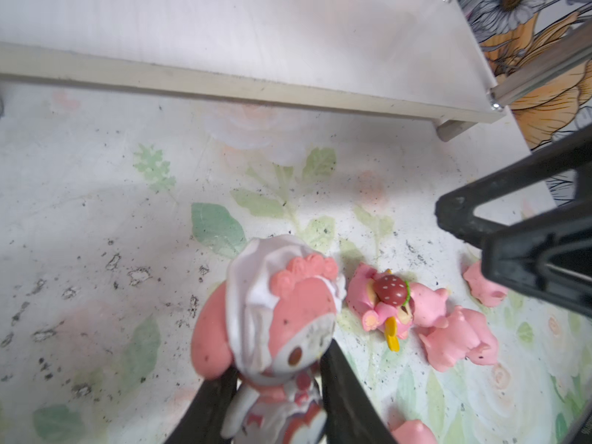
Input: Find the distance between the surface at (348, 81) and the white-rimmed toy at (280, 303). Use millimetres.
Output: 172mm
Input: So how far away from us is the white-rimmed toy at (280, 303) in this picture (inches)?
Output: 3in
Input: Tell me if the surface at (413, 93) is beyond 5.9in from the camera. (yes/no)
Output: Yes
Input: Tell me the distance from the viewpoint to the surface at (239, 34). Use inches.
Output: 6in
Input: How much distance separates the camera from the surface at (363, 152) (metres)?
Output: 0.27m
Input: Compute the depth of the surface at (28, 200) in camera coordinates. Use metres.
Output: 0.13m
